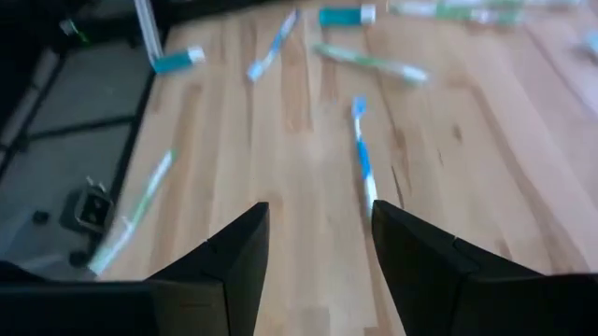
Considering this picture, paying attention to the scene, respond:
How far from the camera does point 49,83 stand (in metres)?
2.24

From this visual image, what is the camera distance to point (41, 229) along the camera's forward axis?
4.969 feet

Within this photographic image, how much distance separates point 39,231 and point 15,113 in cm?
113.5

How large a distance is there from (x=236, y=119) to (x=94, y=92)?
2.11 m

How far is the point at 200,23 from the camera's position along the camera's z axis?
1.991ft

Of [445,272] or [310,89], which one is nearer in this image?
[445,272]

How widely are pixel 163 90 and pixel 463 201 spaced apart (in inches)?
18.99

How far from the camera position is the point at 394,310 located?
27.9cm

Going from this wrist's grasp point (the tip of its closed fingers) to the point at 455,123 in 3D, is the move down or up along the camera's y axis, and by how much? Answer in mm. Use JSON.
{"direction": "up", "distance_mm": 71}

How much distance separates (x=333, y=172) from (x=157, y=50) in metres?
0.42

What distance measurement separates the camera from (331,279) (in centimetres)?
30.5

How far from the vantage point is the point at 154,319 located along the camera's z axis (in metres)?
0.03

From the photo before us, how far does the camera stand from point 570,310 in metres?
0.04

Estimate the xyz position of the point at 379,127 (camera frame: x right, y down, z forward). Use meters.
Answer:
(0.105, -0.050, 0.389)

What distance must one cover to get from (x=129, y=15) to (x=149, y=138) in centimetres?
36.0

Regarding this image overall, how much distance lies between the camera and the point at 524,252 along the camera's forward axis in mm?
282

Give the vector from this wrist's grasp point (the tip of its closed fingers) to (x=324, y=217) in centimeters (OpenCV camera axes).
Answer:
(2.0, 3.8, 23.1)

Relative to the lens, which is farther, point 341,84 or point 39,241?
point 39,241

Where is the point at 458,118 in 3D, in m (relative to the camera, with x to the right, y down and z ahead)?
(0.197, -0.060, 0.371)

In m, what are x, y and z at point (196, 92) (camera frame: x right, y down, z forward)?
(-0.165, -0.122, 0.499)

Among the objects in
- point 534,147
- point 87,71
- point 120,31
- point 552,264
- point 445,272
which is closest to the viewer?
point 445,272

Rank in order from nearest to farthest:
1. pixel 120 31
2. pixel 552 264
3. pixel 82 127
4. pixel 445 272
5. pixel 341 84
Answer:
pixel 445 272
pixel 552 264
pixel 341 84
pixel 120 31
pixel 82 127

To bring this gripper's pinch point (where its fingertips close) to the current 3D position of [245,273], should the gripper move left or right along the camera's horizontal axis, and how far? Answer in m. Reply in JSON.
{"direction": "left", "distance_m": 0.023}

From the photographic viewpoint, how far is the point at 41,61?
94.72 inches

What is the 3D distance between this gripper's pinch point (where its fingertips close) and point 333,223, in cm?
23.2

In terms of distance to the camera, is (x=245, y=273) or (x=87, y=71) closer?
(x=245, y=273)

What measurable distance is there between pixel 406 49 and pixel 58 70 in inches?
110.17
